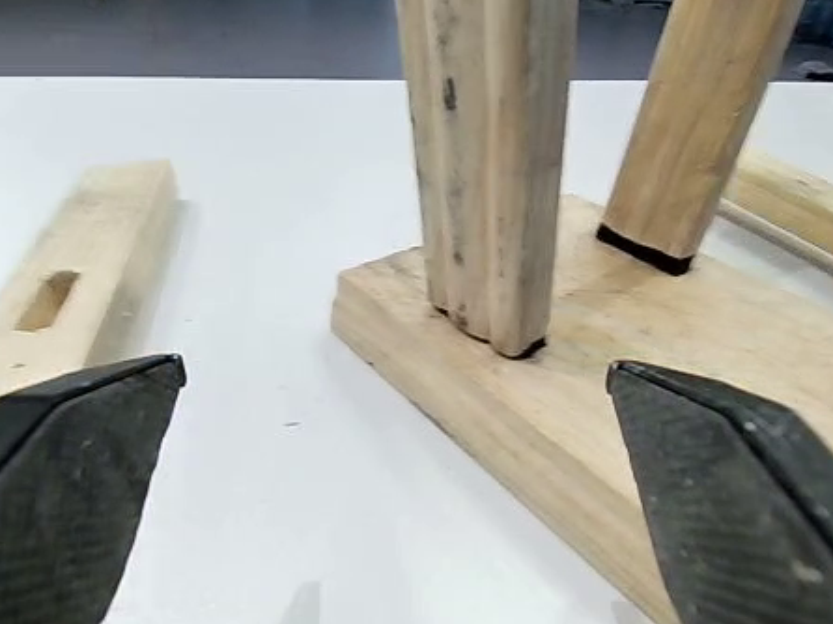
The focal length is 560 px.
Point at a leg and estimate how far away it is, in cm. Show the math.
Position in the image: (731, 23)
Edge pixels: (663, 37), (770, 75)
Apparent size = sqrt((770 - 663)^2 + (75 - 37)^2) = 114 px
True size: about 3.7 cm
Distance from the camera = focal length * true size / apparent size = 560 * 3.7 / 114 = 18.2 cm
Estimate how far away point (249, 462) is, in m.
0.16
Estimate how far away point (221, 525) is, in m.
0.14
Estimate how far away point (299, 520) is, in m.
0.15
